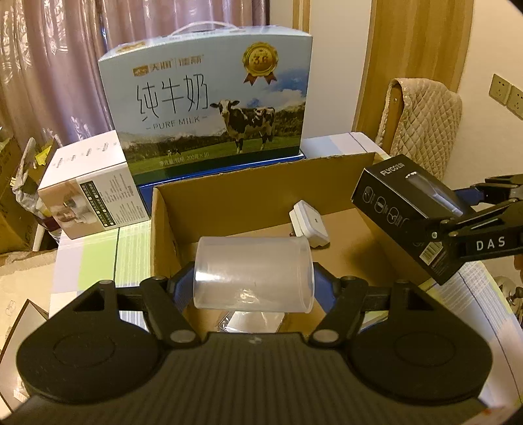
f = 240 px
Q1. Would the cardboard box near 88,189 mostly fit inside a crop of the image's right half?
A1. no

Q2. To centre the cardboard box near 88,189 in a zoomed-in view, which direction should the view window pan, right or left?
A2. left

